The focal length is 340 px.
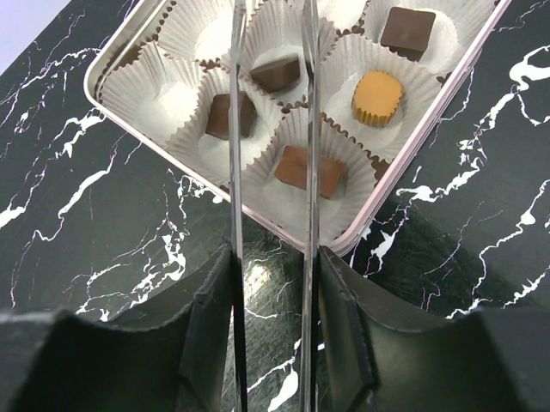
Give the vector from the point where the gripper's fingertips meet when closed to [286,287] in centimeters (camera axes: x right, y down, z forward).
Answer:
(0.7, 2.7, 5.3)

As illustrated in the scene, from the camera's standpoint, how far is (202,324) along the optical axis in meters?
0.087

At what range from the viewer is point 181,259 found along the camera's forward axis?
0.220 m

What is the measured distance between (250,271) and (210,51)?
15.0cm

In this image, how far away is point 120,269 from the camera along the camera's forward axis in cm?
22.6

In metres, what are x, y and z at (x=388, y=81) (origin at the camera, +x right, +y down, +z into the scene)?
(0.063, -0.073, 0.190)

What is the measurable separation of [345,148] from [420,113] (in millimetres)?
48

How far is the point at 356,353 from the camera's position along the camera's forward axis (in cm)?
7.4

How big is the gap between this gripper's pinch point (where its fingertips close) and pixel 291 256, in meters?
0.059

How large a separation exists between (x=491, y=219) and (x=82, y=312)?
0.264 metres

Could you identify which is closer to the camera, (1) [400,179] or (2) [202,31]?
(1) [400,179]

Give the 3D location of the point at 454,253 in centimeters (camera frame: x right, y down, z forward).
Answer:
(9.9, 2.5, 18.9)

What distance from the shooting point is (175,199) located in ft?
0.756

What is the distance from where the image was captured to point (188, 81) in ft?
0.695

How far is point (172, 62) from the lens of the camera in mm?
212

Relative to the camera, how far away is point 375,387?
0.209 ft

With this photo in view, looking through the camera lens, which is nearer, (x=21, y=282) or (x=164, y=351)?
(x=164, y=351)

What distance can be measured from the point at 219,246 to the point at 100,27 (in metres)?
0.219

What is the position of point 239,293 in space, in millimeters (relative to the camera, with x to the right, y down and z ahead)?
(-15, 33, 131)

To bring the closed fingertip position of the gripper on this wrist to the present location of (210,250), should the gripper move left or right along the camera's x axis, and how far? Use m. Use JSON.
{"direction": "left", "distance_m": 0.042}

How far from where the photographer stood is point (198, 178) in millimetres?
173

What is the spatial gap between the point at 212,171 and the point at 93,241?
102mm

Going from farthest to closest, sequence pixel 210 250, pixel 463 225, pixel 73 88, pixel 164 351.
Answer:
pixel 73 88, pixel 210 250, pixel 463 225, pixel 164 351

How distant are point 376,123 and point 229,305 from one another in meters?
0.129

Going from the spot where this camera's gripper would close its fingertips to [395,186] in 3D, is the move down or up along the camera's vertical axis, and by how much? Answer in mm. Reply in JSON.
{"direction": "up", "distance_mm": 33}

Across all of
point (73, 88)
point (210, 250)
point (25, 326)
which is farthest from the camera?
point (73, 88)

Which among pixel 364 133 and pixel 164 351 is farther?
pixel 364 133
